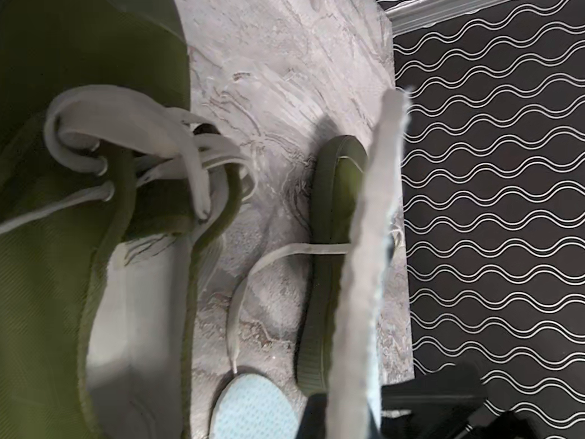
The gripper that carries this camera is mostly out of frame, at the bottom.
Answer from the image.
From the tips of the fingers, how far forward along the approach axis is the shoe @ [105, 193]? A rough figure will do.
Approximately 8 centimetres.
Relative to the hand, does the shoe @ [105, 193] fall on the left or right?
From what I can see, left.
